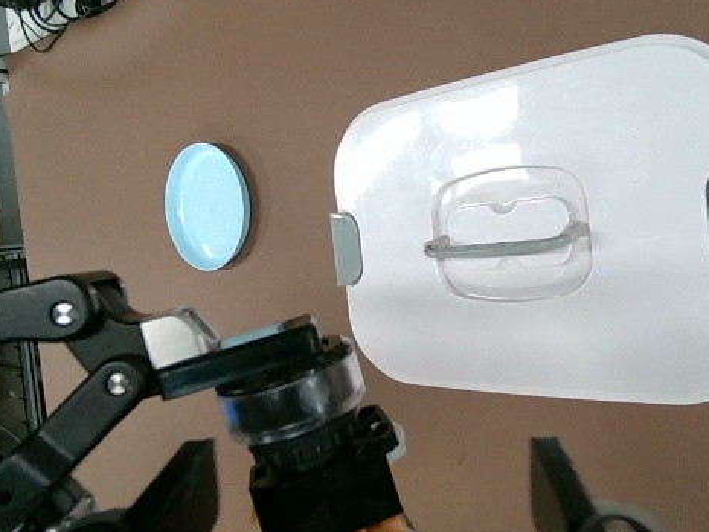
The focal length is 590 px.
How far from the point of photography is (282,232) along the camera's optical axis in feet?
2.625

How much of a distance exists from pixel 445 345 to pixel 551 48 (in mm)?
299

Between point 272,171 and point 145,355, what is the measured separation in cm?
54.1

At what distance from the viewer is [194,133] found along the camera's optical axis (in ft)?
2.945

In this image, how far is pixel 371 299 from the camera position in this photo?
0.510m

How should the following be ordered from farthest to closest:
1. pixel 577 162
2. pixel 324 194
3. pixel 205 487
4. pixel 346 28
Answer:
1. pixel 324 194
2. pixel 346 28
3. pixel 577 162
4. pixel 205 487

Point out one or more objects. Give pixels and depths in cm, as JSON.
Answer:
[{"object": "switch", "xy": [322, 482], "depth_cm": 26.7}]

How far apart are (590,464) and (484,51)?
1.387 feet

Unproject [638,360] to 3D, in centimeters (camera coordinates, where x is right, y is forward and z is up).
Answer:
(18.7, 37.5, -6.3)

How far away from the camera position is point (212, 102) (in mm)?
863

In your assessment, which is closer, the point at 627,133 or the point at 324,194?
the point at 627,133

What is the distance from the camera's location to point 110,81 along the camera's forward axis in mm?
1028

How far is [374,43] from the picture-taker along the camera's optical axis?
0.666 m

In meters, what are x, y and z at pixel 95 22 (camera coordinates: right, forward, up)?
(-0.445, 1.038, 0.422)

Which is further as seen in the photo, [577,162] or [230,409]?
[577,162]

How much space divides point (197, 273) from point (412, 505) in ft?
1.535

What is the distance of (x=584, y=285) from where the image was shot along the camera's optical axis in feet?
1.283

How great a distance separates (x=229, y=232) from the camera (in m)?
0.855
